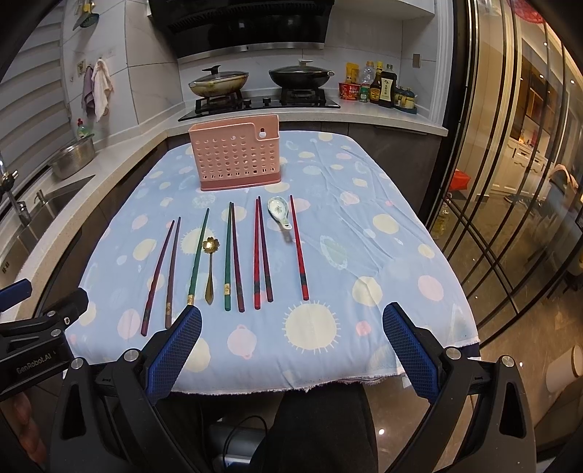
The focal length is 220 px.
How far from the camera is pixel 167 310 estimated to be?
0.263 meters

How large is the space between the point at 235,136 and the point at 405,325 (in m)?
0.427

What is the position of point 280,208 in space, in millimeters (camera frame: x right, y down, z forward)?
(-24, -67, 415)

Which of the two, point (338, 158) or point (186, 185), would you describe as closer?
point (186, 185)

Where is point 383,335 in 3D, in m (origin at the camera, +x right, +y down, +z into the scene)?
(0.110, 0.112, 0.245)

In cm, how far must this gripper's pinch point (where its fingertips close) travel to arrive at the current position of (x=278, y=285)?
17.3

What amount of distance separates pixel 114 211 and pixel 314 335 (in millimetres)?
665

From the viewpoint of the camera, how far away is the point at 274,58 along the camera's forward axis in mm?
1020

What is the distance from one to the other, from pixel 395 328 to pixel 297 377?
0.182m

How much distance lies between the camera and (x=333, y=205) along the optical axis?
0.429 metres

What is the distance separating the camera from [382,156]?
95.2 cm

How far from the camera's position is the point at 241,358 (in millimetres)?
228

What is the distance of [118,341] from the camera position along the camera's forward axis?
0.222 meters

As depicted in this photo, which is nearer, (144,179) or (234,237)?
(234,237)

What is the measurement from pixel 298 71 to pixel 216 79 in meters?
0.388

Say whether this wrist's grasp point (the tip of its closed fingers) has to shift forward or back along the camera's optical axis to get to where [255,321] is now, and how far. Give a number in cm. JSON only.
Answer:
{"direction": "forward", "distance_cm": 13.2}

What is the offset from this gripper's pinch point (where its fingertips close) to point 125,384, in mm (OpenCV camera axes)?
(-56, 10, -81)

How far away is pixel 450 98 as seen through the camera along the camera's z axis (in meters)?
0.723

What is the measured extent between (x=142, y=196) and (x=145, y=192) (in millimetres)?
19

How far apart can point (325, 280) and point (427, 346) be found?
0.768 feet

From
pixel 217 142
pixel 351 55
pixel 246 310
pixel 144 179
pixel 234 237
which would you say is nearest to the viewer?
pixel 246 310

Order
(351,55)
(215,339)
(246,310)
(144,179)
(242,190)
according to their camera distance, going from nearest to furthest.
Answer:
(215,339) < (246,310) < (242,190) < (144,179) < (351,55)

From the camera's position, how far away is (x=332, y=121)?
2.717 ft

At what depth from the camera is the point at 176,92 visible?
1.037 m

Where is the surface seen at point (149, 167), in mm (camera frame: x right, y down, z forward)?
(-543, -292, 692)

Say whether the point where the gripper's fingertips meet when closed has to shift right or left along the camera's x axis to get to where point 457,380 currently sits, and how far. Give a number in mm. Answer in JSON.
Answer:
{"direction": "right", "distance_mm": 53}

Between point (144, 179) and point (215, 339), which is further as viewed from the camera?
point (144, 179)
